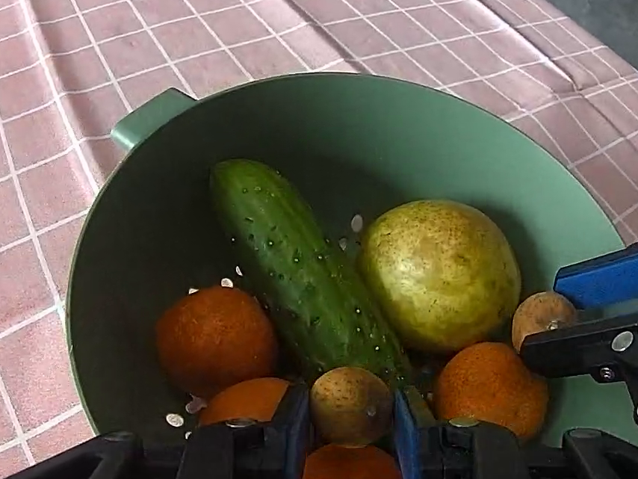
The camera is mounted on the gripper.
Prompt: Looking at the yellow fruit seen at <444, 276>, how wide is it in inches? Tell me briefly.
Response: Close to 2.2 in.

